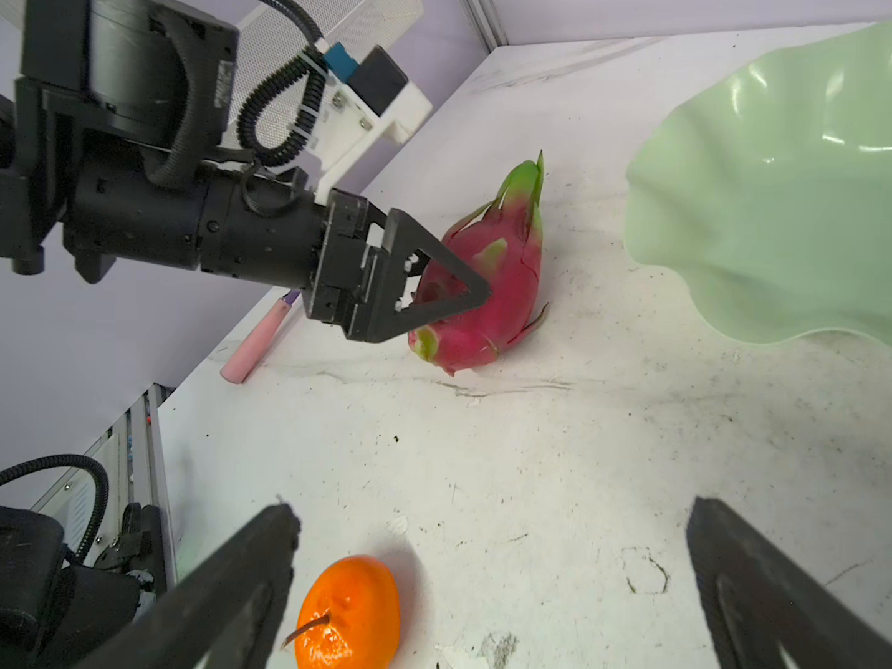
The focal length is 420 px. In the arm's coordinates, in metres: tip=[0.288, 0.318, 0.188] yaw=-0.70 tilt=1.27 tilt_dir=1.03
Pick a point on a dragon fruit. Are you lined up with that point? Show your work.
Dragon fruit: at (497, 244)
Where the gripper would land if lowered vertically: (643, 622)
Error right in the image ≈ -0.036 m
Error up in the image ≈ 0.197 m
Image right, in the arm's axes = (cos(yaw), sin(yaw)) = (cos(-0.70), sin(-0.70)) = (0.765, -0.644)
Image up, in the arm's axes = (-sin(yaw), cos(yaw)) = (0.644, 0.765)
Move = error right · image right + error up · image up = -0.036 · (0.765, -0.644) + 0.197 · (0.644, 0.765) = (0.099, 0.174) m
New position = tip + move = (0.288, 0.318) + (0.099, 0.174) = (0.387, 0.492) m
Distance to move = √(0.099² + 0.174²) = 0.200 m
Lined up (within 0.02 m)? 0.200 ≥ 0.02, so no
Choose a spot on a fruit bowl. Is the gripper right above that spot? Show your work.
Fruit bowl: at (863, 189)
Where the gripper would land if lowered vertically: (643, 622)
Error right in the image ≈ 0.194 m
Error up in the image ≈ 0.199 m
Image right, in the arm's axes = (cos(yaw), sin(yaw)) = (cos(-0.70), sin(-0.70)) = (0.765, -0.644)
Image up, in the arm's axes = (-sin(yaw), cos(yaw)) = (0.644, 0.765)
Move = error right · image right + error up · image up = 0.194 · (0.765, -0.644) + 0.199 · (0.644, 0.765) = (0.277, 0.027) m
New position = tip + move = (0.288, 0.318) + (0.277, 0.027) = (0.565, 0.345) m
Distance to move = √(0.277² + 0.027²) = 0.278 m
Lined up (within 0.02 m)? 0.278 ≥ 0.02, so no
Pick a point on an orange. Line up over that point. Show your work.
Orange: at (355, 641)
Where the gripper would land if lowered vertically: (643, 622)
Error right in the image ≈ -0.146 m
Error up in the image ≈ -0.003 m
Image right, in the arm's axes = (cos(yaw), sin(yaw)) = (cos(-0.70), sin(-0.70)) = (0.765, -0.644)
Image up, in the arm's axes = (-sin(yaw), cos(yaw)) = (0.644, 0.765)
Move = error right · image right + error up · image up = -0.146 · (0.765, -0.644) + (-0.003) · (0.644, 0.765) = (-0.114, 0.092) m
New position = tip + move = (0.288, 0.318) + (-0.114, 0.092) = (0.174, 0.410) m
Distance to move = √((-0.114)² + 0.092²) = 0.146 m
Lined up to begin with (within 0.02 m)? 0.146 ≥ 0.02, so no
